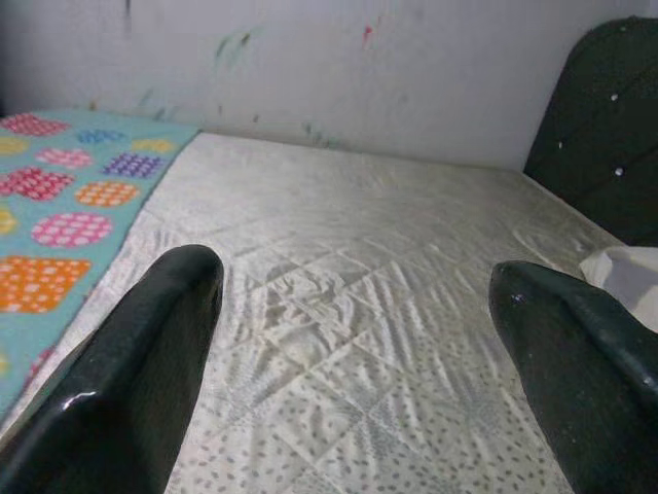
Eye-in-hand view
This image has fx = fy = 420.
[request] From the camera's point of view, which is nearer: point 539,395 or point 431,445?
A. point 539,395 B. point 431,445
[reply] A.
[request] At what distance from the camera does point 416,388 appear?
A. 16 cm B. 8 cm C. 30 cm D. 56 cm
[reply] D.
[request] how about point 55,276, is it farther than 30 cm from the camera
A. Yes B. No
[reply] A.
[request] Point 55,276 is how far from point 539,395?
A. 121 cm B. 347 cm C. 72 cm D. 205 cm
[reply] C.
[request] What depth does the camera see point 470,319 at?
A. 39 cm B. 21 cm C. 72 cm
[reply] C.
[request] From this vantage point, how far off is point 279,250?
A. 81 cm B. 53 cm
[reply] A.
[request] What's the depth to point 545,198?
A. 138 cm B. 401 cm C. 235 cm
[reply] A.
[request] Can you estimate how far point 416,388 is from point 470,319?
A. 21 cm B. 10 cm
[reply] A.
